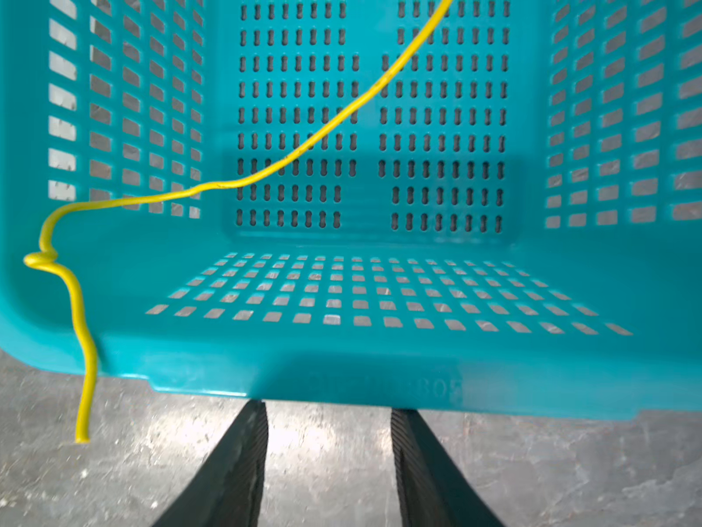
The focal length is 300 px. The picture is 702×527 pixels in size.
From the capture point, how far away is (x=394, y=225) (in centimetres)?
19.1

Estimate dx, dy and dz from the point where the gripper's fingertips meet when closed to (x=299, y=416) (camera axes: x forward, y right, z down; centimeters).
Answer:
(10.0, -2.9, 4.7)

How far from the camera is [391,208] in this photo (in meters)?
0.19

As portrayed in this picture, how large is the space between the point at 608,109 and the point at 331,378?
0.17m

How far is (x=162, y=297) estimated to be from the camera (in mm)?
107

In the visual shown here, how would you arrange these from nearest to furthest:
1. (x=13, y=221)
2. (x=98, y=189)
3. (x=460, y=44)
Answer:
(x=13, y=221), (x=98, y=189), (x=460, y=44)

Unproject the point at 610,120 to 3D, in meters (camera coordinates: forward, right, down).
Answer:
(0.140, 0.116, -0.060)

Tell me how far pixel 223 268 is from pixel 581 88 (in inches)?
7.89

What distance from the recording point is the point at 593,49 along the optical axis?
0.15 metres

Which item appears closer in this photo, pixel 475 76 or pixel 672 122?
pixel 672 122

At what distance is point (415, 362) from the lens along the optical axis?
0.284ft

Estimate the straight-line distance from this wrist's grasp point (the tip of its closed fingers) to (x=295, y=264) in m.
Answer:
0.08

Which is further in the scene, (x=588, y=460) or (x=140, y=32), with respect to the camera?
(x=588, y=460)

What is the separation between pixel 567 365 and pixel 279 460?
0.18 meters

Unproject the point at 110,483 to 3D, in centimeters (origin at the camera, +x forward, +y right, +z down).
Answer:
(19.6, -16.7, 14.2)

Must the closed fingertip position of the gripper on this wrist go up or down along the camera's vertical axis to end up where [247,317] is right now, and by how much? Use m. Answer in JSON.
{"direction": "up", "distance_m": 0.031}

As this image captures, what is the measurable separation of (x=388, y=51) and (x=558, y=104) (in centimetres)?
10.1

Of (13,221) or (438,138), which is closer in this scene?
(13,221)

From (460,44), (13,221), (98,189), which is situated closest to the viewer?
(13,221)

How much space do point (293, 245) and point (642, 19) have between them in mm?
186

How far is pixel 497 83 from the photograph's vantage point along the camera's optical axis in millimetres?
185

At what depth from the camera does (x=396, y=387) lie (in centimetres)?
8.7

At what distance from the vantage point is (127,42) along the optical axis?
0.391 ft

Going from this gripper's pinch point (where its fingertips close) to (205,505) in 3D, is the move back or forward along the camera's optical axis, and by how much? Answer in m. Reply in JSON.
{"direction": "back", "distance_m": 0.039}

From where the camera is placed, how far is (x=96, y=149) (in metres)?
0.11

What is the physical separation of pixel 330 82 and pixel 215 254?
12.2cm

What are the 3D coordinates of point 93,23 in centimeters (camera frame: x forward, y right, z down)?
(10.5, -10.1, -8.8)
